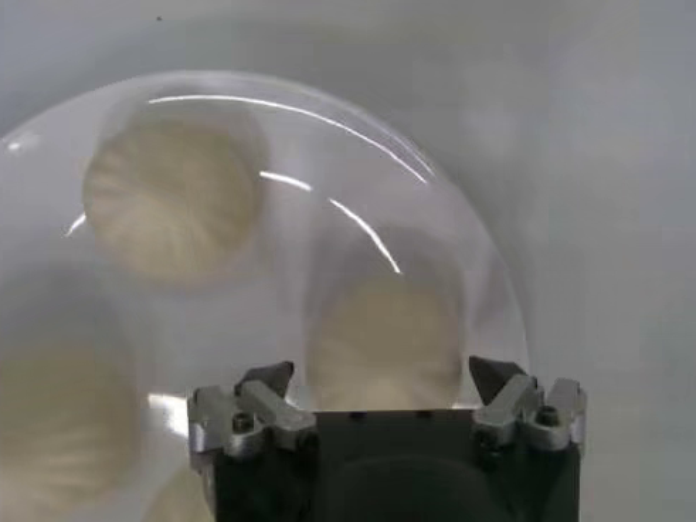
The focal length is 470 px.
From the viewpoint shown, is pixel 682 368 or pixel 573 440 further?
pixel 682 368

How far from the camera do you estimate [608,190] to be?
0.267 m

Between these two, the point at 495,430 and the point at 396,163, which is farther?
the point at 396,163

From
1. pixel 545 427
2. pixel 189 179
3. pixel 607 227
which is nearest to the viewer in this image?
pixel 545 427

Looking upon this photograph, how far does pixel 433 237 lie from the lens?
24.6 centimetres

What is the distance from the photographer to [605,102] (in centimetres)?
27.1

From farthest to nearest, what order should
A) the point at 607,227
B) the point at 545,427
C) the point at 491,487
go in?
the point at 607,227 > the point at 545,427 > the point at 491,487

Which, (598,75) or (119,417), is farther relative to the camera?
(598,75)

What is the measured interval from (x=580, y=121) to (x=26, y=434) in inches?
13.18

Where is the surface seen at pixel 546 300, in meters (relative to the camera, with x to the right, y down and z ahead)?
(0.114, 0.022, 0.261)

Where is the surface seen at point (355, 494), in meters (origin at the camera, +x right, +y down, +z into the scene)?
(0.002, 0.061, 0.120)

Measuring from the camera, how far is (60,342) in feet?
0.812

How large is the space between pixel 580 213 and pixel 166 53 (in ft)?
0.831

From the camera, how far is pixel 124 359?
24.9 centimetres

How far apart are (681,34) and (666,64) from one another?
0.021m

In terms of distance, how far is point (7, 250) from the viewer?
0.240 m

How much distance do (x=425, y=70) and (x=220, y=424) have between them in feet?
0.722

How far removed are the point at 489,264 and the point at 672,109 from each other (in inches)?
6.18

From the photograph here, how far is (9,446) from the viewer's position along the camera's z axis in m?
0.220

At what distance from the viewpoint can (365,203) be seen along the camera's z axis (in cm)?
25.1

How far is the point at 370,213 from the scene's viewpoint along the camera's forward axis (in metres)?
0.251

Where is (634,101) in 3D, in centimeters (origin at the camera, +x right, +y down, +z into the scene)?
(17.2, -9.6, 27.2)

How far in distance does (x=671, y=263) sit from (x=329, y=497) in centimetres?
25.0
